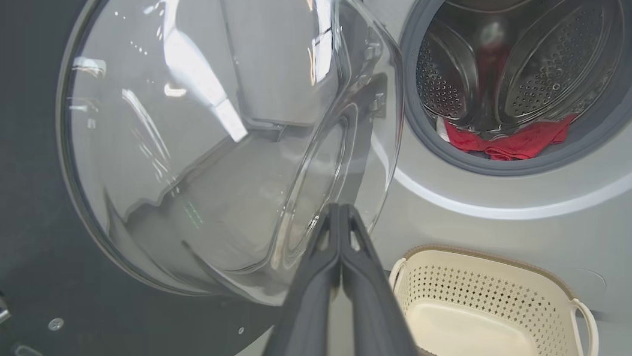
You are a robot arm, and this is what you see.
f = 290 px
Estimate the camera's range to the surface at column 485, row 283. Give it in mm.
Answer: 541 mm
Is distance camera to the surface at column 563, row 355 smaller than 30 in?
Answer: Yes
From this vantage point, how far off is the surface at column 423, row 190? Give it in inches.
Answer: 21.0 in
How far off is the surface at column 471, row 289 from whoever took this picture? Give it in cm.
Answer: 55.8 cm
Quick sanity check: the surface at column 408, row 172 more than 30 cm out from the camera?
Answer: Yes
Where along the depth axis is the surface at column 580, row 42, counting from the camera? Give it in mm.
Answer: 357 mm
